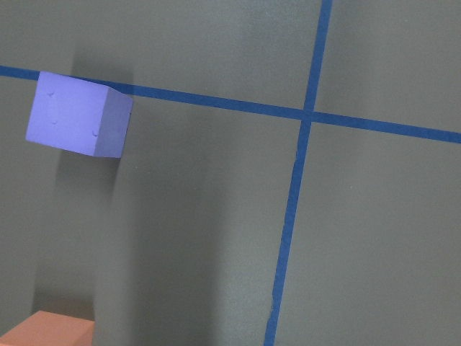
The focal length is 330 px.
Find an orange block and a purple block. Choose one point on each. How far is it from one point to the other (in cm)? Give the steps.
Orange block: at (47, 330), depth ≈ 31.1 cm
Purple block: at (79, 114), depth ≈ 27.4 cm
Difference across the image ≈ 20.1 cm
Depth difference = 31.1 − 27.4 = 3.7 cm
Total distance = √(difference across the image² + depth difference²) = √(20.1² + 3.7²) = 20.4 cm
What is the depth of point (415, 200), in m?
0.32
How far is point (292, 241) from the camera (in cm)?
32.8
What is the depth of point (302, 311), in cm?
33.0
